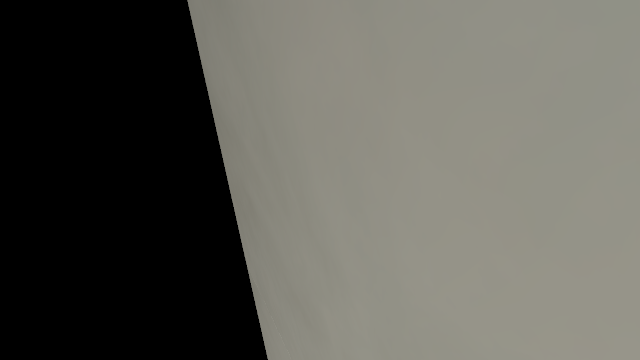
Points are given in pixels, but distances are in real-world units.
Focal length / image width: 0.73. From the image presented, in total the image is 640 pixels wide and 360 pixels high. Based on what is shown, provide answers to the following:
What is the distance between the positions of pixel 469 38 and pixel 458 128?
1.44 inches

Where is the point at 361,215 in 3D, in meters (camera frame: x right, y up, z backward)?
(0.028, -0.024, -0.312)

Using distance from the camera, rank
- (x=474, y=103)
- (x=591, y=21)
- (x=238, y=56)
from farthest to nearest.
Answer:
(x=238, y=56) → (x=474, y=103) → (x=591, y=21)

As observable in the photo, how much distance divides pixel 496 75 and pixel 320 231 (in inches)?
10.77

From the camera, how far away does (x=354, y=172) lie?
0.986 feet

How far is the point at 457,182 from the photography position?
19.9 centimetres

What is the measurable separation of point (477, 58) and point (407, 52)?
4.4 centimetres

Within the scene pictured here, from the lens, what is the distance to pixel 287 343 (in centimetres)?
81.5

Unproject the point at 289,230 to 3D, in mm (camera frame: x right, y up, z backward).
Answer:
(-34, -57, -527)

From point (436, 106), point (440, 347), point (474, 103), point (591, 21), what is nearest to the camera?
point (591, 21)

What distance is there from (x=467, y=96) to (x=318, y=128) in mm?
171

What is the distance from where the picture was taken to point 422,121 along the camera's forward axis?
0.21 meters

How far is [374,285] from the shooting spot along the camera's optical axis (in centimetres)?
33.0

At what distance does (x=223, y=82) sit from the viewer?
621 millimetres

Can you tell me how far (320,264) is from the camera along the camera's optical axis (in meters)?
0.45

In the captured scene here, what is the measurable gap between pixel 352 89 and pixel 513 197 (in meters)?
0.12

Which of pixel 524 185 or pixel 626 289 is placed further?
pixel 524 185

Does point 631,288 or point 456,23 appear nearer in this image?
point 631,288

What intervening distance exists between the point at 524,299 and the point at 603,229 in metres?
0.05

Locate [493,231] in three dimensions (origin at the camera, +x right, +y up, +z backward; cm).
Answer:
(6.9, -2.1, -18.7)

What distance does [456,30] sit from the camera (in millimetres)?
171

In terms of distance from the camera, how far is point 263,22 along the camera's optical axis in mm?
381

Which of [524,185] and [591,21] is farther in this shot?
[524,185]
